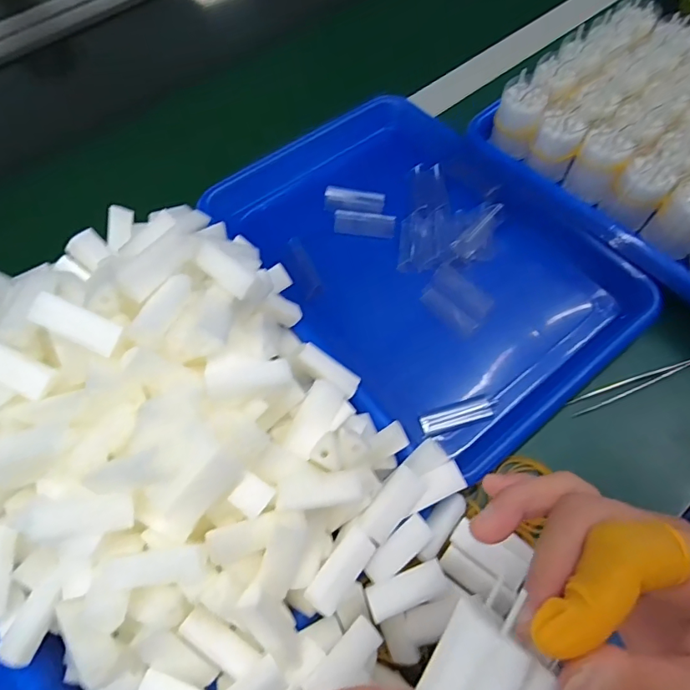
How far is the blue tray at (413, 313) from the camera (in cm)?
40.5
